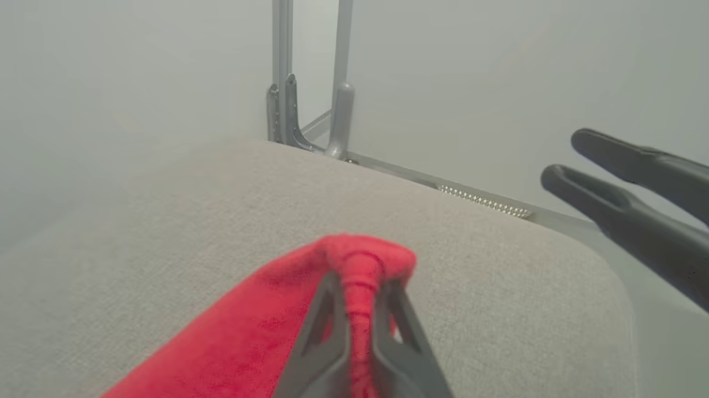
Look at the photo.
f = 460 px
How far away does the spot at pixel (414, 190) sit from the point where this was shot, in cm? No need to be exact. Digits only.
50
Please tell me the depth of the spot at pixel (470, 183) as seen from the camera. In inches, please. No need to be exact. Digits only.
40
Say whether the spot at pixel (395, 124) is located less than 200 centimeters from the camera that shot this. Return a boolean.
true
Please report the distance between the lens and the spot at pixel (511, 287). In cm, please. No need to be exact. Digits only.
37
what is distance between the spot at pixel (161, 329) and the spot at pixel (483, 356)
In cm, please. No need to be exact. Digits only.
22
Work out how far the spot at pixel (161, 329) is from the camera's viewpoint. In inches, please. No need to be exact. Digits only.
12
